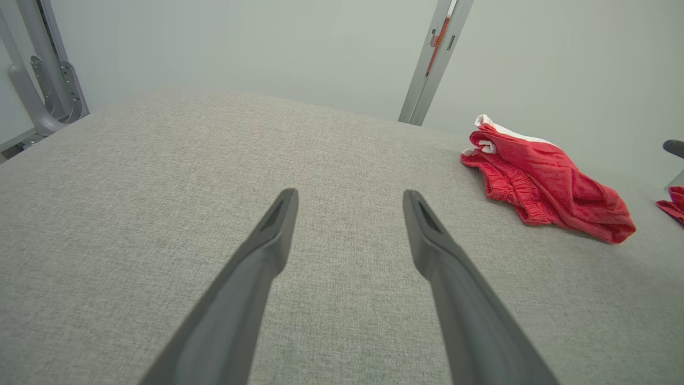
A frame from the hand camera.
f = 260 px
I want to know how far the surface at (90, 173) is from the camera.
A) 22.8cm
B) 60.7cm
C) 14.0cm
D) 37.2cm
A
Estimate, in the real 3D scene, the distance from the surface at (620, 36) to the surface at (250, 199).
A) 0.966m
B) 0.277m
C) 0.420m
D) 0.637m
A
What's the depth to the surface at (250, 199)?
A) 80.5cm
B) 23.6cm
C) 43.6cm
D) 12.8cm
B
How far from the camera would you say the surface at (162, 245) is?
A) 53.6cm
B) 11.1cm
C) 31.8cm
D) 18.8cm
D
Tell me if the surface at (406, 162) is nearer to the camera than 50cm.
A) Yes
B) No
A
